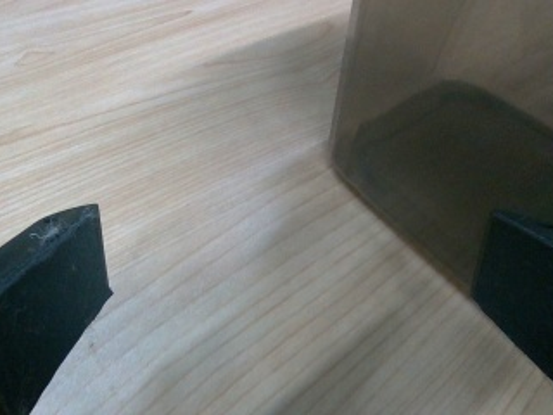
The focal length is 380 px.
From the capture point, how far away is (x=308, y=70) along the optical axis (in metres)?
0.223

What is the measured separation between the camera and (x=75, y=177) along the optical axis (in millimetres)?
159

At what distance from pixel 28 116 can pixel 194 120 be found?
0.267ft

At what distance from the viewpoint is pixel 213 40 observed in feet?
0.759

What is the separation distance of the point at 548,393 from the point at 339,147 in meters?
0.116

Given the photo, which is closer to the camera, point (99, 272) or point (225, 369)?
point (99, 272)

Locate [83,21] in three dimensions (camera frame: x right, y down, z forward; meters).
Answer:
(-0.123, -0.119, 0.231)

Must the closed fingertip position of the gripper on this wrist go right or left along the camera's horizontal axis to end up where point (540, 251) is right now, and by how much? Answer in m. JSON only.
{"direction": "right", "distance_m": 0.049}

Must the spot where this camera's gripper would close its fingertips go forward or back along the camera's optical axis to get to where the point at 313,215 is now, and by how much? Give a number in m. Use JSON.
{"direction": "forward", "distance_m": 0.048}

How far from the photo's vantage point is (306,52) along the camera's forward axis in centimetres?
23.4

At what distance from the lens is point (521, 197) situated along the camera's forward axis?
102 mm

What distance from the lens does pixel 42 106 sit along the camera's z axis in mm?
182

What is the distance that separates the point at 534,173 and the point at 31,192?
0.178 meters

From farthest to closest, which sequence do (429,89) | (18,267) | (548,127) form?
(429,89) > (548,127) > (18,267)

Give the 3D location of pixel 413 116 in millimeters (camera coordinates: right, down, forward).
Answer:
(48, -32, 135)

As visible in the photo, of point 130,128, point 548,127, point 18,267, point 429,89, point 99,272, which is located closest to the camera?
point 18,267

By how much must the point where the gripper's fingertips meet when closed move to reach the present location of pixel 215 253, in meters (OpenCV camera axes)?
(-0.027, 0.010, 0.032)

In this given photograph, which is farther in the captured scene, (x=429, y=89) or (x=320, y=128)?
(x=320, y=128)

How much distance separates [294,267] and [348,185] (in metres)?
0.049

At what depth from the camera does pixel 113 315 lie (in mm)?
127

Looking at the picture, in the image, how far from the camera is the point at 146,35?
228 millimetres

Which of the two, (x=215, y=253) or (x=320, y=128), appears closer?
(x=215, y=253)

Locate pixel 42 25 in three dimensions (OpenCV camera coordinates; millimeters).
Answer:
(-147, -114, 225)

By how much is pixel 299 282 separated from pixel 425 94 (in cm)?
7.9

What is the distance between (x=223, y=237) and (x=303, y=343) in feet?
0.165

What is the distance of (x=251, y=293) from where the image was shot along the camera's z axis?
0.138 m

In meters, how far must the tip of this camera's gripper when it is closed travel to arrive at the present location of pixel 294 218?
0.046
